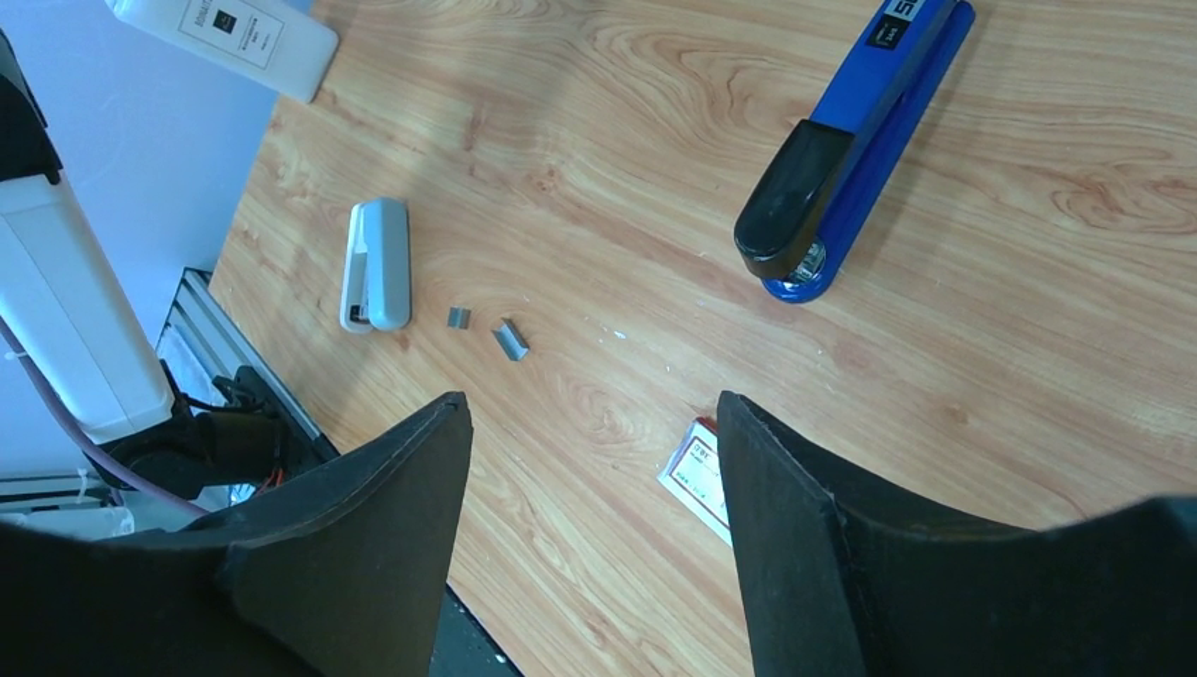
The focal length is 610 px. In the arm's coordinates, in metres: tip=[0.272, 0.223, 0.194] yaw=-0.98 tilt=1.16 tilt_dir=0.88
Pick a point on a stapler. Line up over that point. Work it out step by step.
Stapler: pixel (812, 200)
Spot straight below the gripper: (789, 430)
Error right in the image ≈ 0.034 m
Error up in the image ≈ 0.089 m
Image right, in the arm's axes = (cos(yaw), sin(yaw)) = (cos(-0.98), sin(-0.98)) = (0.557, -0.830)
Image up, in the arm's axes = (-sin(yaw), cos(yaw)) = (0.830, 0.557)
Move = error right × image right + error up × image up = 0.034 × (0.557, -0.830) + 0.089 × (0.830, 0.557) = (0.093, 0.021) m
New position = tip + move = (0.272, 0.223) + (0.093, 0.021) = (0.365, 0.244) m
Length of the move = √(0.093² + 0.021²) = 0.095 m
Lined up before moving (within 0.02 m)? 0.095 ≥ 0.02, so no
